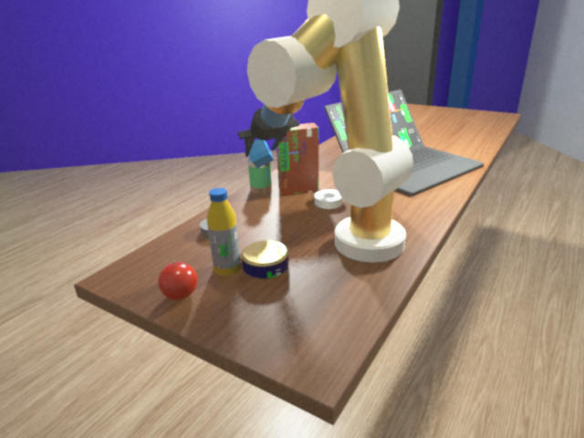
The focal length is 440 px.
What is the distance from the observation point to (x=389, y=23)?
70.2 centimetres

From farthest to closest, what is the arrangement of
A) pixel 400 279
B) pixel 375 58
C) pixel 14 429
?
pixel 14 429, pixel 400 279, pixel 375 58

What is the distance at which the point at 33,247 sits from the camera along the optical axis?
7.687 ft

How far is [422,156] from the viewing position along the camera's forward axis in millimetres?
1264

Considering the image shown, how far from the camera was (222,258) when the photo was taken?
0.764 meters

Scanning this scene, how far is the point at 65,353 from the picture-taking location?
162.6 cm

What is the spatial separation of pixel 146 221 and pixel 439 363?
179.8 cm

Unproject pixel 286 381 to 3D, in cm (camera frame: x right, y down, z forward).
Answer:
(-0.6, 20.9, 56.2)

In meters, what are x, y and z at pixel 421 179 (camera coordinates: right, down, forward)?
(0.329, -0.101, 1.115)

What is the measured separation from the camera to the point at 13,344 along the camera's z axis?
5.512 ft

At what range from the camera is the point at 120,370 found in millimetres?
1541

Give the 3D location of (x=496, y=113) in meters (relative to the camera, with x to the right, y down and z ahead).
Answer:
(0.803, -0.413, 1.713)

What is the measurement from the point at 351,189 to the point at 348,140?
0.281ft

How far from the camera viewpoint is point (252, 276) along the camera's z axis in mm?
765

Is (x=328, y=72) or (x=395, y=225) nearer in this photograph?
(x=328, y=72)

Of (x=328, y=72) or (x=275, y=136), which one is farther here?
(x=275, y=136)

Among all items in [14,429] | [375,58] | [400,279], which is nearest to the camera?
[375,58]

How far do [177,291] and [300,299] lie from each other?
19.7cm

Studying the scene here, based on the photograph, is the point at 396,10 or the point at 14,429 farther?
the point at 14,429

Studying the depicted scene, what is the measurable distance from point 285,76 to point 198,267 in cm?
37.5

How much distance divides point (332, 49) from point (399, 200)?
0.458 metres

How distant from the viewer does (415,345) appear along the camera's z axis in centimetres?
160.2

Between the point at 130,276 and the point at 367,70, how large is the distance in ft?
1.776
